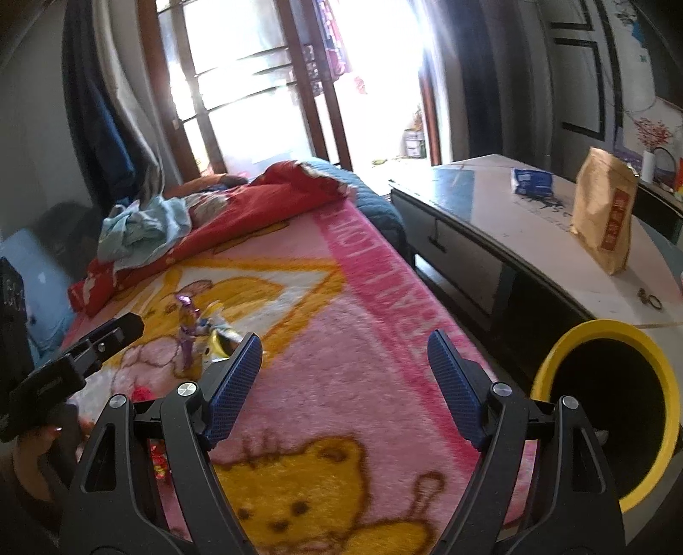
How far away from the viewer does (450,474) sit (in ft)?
0.446

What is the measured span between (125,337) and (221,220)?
17.01 inches

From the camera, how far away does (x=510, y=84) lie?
1.276 m

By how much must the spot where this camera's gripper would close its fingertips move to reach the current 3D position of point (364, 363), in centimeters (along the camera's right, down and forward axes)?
(2.0, 4.9, 10.6)

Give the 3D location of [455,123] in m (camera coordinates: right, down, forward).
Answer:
(0.744, -0.974, 1.407)

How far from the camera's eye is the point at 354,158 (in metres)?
2.524

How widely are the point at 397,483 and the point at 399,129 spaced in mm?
3051

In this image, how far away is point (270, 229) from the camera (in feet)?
1.684

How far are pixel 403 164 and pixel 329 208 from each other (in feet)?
7.895

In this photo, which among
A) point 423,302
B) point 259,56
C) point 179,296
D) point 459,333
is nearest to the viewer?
point 459,333

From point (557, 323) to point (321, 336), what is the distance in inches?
19.88

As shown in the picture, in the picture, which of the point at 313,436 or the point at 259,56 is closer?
the point at 313,436

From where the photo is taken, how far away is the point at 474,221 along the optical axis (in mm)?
646

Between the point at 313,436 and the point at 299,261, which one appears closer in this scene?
the point at 313,436

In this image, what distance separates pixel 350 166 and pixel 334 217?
4.436ft

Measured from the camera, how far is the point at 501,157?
1076 millimetres

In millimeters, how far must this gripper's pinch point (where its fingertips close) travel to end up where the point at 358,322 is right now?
151

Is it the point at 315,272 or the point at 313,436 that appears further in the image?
the point at 315,272

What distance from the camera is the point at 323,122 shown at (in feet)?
4.913

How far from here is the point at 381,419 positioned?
187 millimetres

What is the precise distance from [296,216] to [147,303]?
352 millimetres

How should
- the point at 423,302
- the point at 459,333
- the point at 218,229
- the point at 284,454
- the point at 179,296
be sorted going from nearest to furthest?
the point at 284,454, the point at 459,333, the point at 423,302, the point at 179,296, the point at 218,229

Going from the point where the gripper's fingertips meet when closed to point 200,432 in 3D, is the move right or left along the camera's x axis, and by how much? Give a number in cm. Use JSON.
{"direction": "left", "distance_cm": 4.2}

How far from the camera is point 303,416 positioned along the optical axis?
0.659ft

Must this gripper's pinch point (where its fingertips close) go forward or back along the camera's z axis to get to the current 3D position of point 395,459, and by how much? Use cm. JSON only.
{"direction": "forward", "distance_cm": 2.7}

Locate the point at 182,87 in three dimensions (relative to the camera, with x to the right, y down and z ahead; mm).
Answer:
(-962, -1118, 1077)

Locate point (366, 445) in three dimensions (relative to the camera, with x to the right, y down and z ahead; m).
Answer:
(0.019, 0.134, 0.171)
